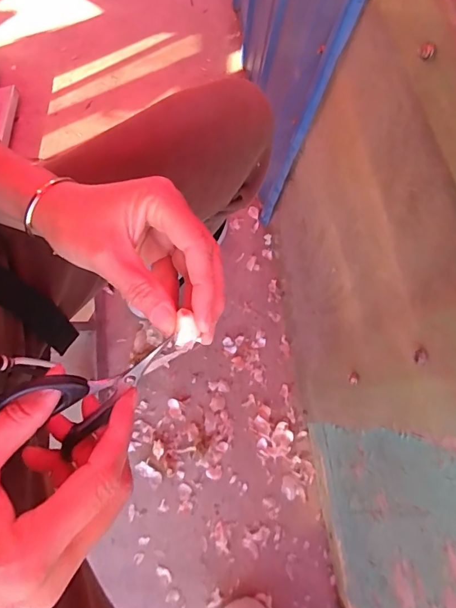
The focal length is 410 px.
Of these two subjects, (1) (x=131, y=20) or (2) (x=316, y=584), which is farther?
(1) (x=131, y=20)

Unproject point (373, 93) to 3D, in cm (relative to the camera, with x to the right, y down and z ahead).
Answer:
(13.7, -20.1, 36.0)

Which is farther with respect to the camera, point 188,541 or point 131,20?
point 131,20

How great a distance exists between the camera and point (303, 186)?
1.902ft

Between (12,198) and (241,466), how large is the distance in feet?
2.02

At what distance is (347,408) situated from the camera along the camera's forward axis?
577mm

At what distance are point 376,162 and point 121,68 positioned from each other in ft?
2.85

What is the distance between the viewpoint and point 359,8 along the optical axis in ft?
1.09

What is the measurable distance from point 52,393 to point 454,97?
0.993 ft

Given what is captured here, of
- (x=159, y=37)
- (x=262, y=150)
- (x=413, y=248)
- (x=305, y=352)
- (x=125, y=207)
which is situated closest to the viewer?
(x=125, y=207)

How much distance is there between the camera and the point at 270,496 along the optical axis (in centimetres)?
77.0

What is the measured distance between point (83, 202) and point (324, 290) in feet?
1.25

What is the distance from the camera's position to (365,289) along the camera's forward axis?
446 mm

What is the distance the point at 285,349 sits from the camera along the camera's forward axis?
2.697 ft

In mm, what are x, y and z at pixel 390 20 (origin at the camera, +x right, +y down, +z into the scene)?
(140, -241, 309)

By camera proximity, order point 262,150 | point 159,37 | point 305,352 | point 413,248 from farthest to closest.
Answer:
point 159,37, point 305,352, point 262,150, point 413,248

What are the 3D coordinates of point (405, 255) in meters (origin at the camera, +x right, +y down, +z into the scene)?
(0.147, -0.049, 0.363)

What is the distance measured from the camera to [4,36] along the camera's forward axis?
96.1 centimetres

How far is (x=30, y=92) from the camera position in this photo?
0.92 m

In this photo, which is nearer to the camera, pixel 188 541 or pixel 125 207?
pixel 125 207

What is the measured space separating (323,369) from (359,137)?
0.36 metres

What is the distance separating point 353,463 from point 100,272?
49.1 cm

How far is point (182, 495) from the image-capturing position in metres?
0.77
